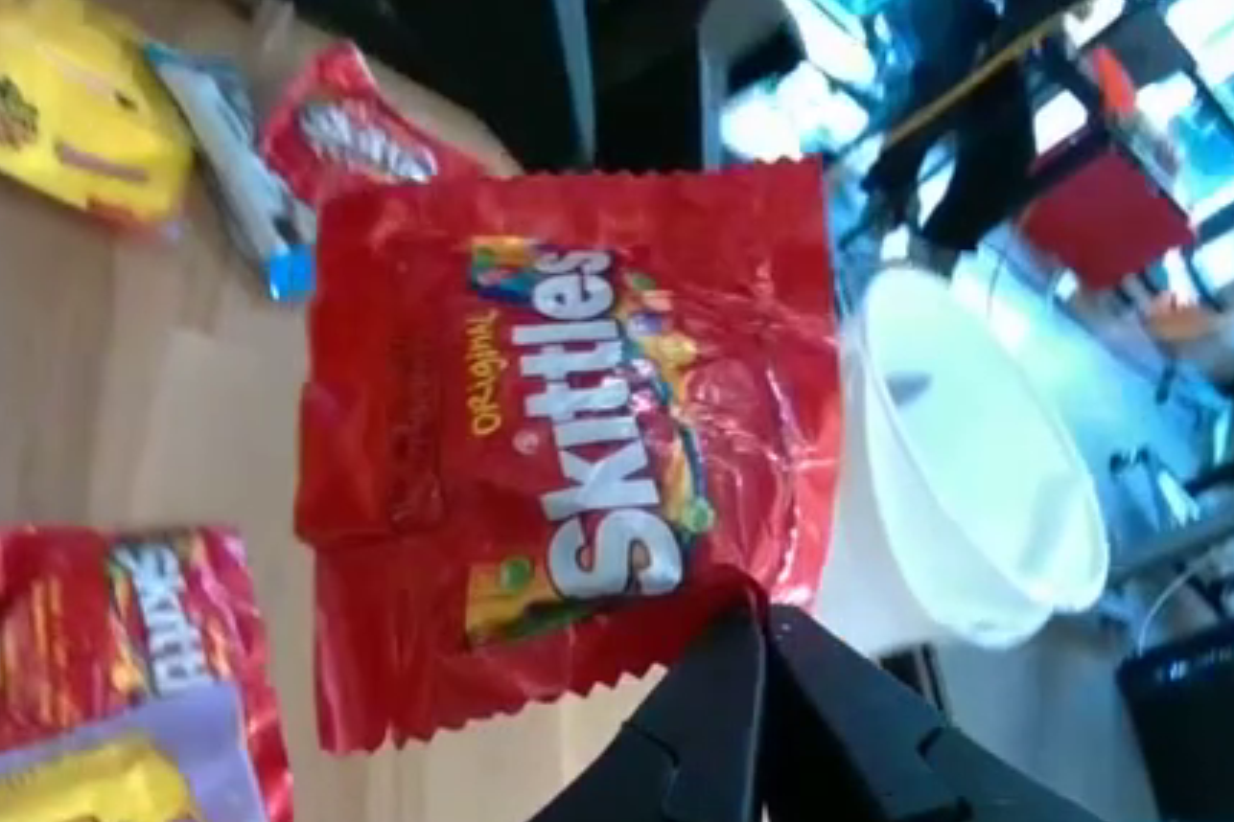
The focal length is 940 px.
Operator: Hey, can you tell me whether the red candy packet near x=576, y=386 is closer to the camera or farther from it than the yellow packet near x=33, y=93?
Robot: closer
Operator: Is the red candy packet near x=576, y=386 broader than 4cm? (Y/N)
Robot: Y.
Operator: Which way across the photo must the red candy packet near x=576, y=386 be dragged so that it reaches the yellow packet near x=33, y=93? Answer right or left.
Robot: left
Operator: Within the camera frame, is the red candy packet near x=576, y=386 situated up or down from the yellow packet near x=33, y=93?
Robot: down
